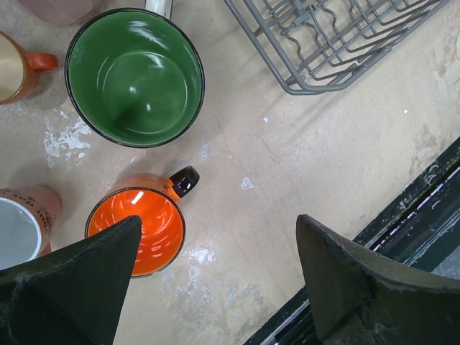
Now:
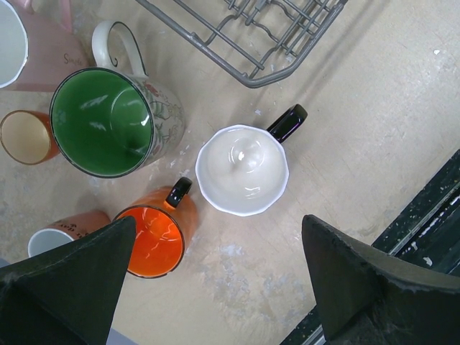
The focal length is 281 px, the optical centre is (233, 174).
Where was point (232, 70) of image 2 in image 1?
[293, 71]
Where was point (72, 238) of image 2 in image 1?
[32, 216]
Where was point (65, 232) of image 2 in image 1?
[23, 205]
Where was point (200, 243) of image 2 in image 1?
hidden
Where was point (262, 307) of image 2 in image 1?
[219, 319]
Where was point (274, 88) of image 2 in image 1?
[285, 101]
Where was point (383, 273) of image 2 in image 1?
on the gripper
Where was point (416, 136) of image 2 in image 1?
[380, 173]
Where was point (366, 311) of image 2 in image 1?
on the gripper
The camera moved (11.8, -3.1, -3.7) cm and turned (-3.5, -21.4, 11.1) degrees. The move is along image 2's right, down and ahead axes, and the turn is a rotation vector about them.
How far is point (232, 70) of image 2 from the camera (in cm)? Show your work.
Same point in image 1: (293, 71)
Lens distortion: small
Corrected for the turn = (293, 71) rotated by (3.5, 21.4, -11.1) degrees = (393, 10)
Shift in x = 393 - 232 = 161 px
Pixels from centre = 393 - 233 = 160 px
Depth = (focal length · move right - pixels from centre · move ahead) / shift = (281 · 11.8 - 160 · (-3.7)) / 161 = (3315.8 - (-592)) / 161 = 3907.8 / 161 = 24.3 cm
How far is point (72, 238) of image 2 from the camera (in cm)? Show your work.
Same point in image 1: (32, 216)
Lens distortion: small
Corrected for the turn = (32, 216) rotated by (3.5, 21.4, -11.1) degrees = (170, 216)
Shift in x = 170 - 72 = 98 px
Pixels from centre = 170 - 233 = -63 px
Depth = (focal length · move right - pixels from centre · move ahead) / shift = (281 · 11.8 - (-63) · (-3.7)) / 98 = (3315.8 - 233.1) / 98 = 3082.7 / 98 = 31.5 cm
